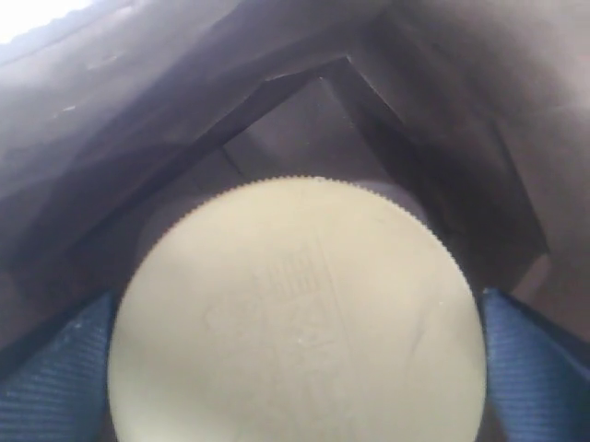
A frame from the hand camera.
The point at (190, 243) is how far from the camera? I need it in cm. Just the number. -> 9.3
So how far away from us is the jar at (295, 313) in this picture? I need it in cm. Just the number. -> 9.0
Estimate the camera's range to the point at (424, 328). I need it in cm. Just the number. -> 9.2
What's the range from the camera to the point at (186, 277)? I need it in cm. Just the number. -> 9.2
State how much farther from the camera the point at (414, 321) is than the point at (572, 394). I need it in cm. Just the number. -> 2.3
